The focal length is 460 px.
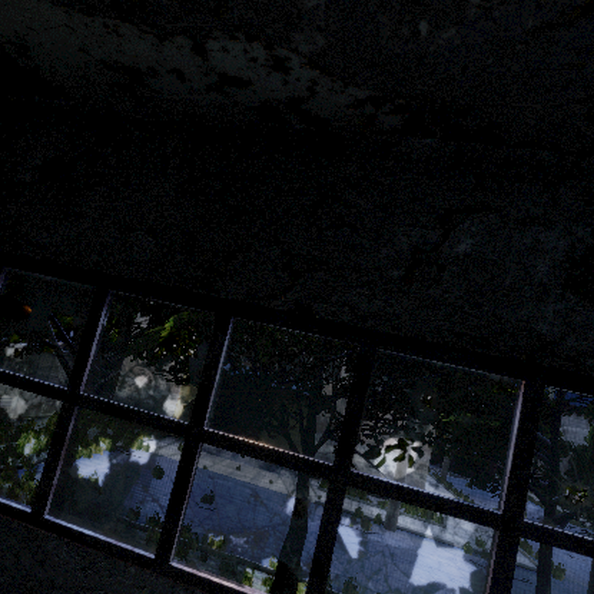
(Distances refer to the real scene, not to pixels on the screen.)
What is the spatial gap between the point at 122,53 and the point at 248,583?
34.3 ft

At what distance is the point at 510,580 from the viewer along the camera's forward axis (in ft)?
11.8

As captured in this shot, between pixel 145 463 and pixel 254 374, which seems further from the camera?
pixel 145 463

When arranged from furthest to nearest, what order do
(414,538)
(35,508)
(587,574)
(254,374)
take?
(587,574), (414,538), (254,374), (35,508)

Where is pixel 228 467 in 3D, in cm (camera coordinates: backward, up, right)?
(-2198, -844, -351)

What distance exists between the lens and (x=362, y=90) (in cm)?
389

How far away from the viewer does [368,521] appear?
1758 cm

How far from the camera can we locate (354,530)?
56.0 feet

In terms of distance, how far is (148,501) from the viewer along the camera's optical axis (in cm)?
1363

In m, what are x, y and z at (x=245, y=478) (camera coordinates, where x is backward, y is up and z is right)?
(-20.54, -8.39, -2.48)

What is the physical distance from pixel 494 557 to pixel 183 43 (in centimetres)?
470

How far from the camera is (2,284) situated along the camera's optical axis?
457 cm

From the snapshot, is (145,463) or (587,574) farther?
(587,574)

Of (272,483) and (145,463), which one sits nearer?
(145,463)

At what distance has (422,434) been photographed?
26.7 ft

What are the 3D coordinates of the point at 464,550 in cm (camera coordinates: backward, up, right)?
(-1838, -992, 637)

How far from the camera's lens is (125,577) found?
3739 millimetres

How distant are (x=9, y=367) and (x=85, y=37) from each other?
19.1 m

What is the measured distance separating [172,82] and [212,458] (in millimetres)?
21742

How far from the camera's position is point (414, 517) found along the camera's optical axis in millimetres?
21928

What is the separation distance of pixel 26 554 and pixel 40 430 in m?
16.0

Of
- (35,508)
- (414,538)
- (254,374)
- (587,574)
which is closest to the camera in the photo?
(35,508)

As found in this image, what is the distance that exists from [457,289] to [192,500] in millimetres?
13995
